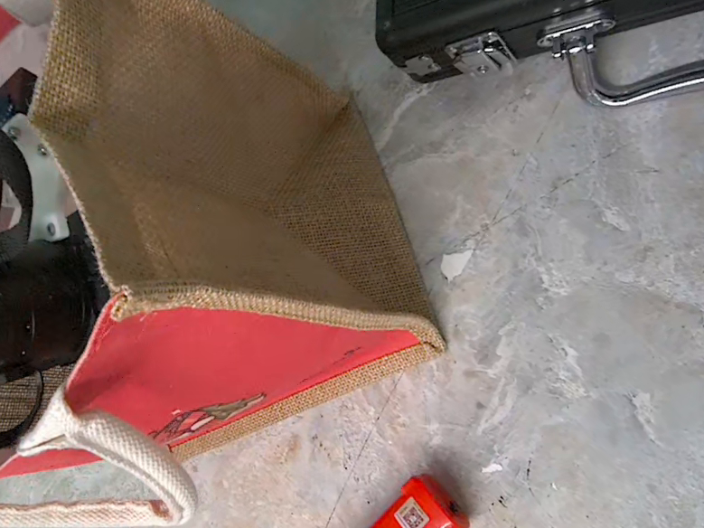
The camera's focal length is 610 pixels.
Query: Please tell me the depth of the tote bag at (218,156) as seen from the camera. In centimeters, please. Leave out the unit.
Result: 32.2
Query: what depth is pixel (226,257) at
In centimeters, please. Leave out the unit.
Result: 25.9
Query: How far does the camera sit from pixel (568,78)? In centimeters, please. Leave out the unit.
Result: 38.0
